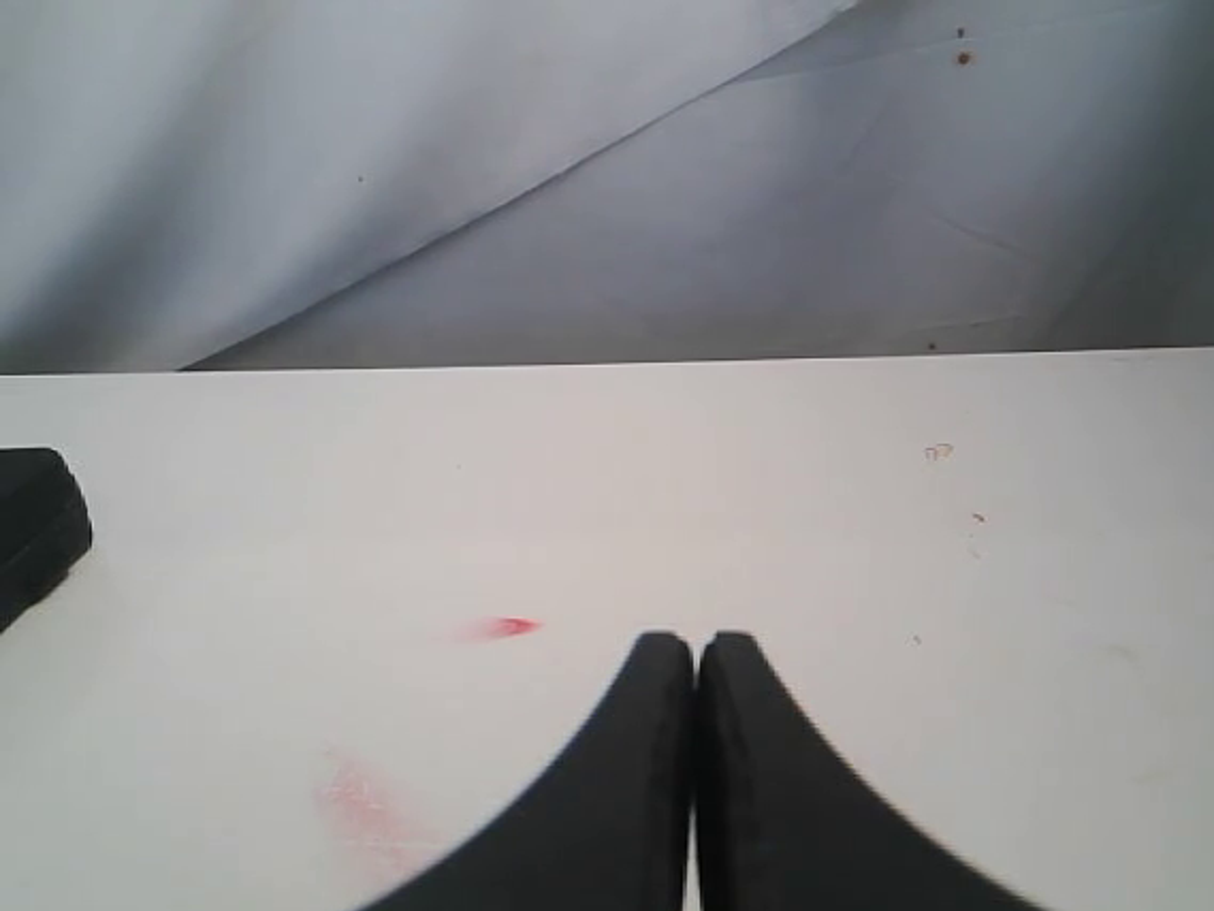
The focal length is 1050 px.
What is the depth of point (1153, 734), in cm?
37.4
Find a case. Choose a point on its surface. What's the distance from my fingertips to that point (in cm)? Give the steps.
Where the fingertips would meet: pixel (694, 766), depth ≈ 12.0 cm
Case: pixel (33, 525), depth ≈ 47.9 cm
Forward = object depth - fingertip depth = 47.9 - 12.0 = 35.9 cm
Right of the fingertips ≈ -29.3 cm
Down from the fingertips ≈ -0.9 cm
Straight-line distance = √(forward² + right² + down²) = √(35.9² + (-29.3)² + (-0.9)²) = 46.3 cm
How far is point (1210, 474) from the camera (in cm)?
52.3
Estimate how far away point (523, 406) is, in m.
0.658
